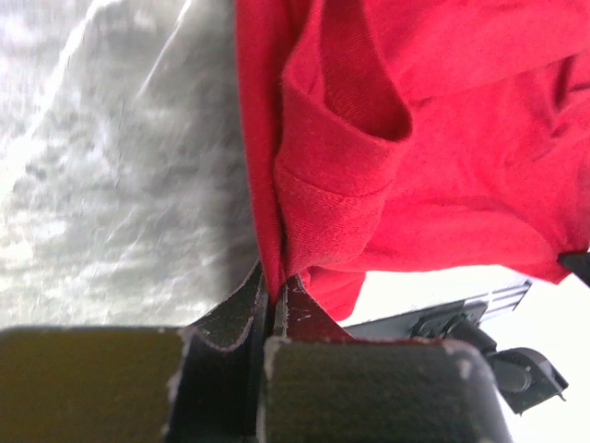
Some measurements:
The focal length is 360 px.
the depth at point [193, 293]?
Approximately 9.5 inches.

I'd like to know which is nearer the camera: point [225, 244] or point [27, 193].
Point [27, 193].

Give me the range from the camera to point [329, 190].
Approximately 5.3 inches.

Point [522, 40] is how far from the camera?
Approximately 10.1 inches.

